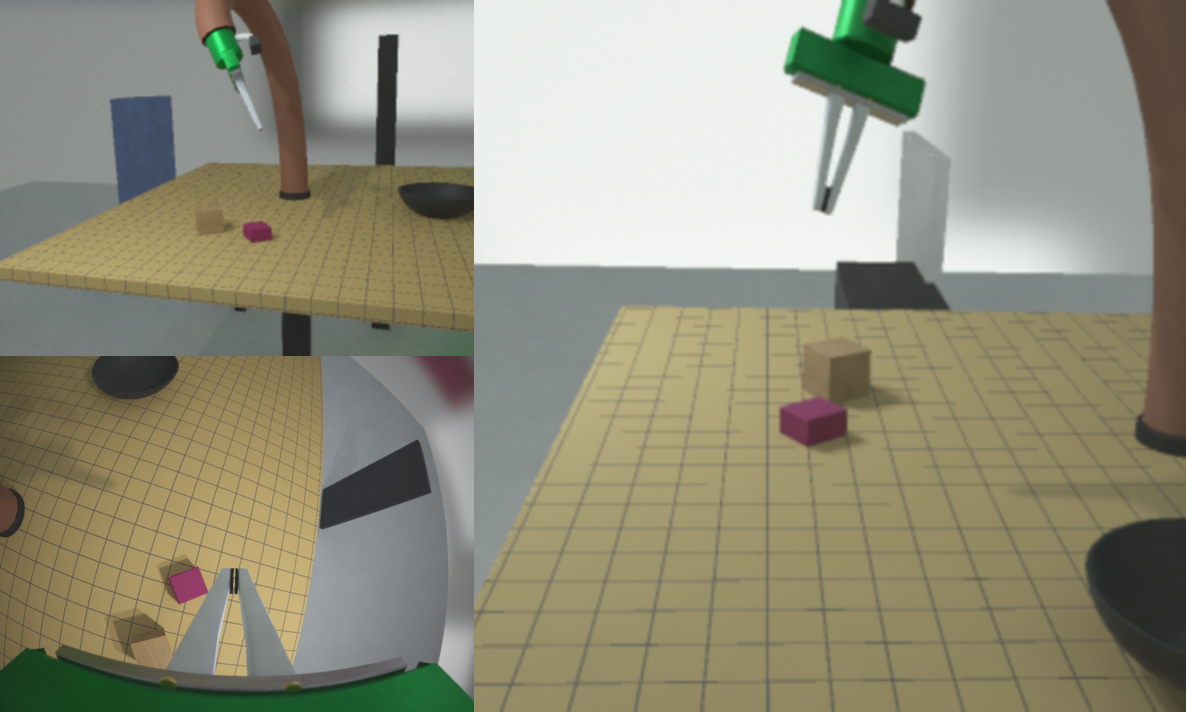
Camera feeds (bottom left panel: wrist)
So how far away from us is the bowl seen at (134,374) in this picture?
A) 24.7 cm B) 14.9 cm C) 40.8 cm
C)
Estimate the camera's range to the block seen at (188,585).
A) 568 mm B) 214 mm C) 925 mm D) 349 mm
D)
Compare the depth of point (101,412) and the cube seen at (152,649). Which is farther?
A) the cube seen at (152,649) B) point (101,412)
B)
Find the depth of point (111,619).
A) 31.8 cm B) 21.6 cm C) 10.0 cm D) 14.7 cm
A)
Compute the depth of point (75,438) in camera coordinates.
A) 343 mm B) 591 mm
A)
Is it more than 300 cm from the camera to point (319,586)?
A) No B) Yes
A)
